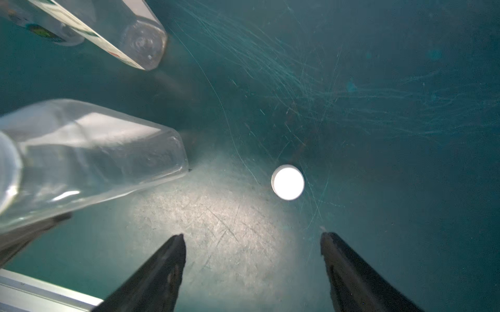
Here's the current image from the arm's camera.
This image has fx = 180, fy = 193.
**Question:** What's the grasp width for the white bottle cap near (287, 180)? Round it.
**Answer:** about 4 cm

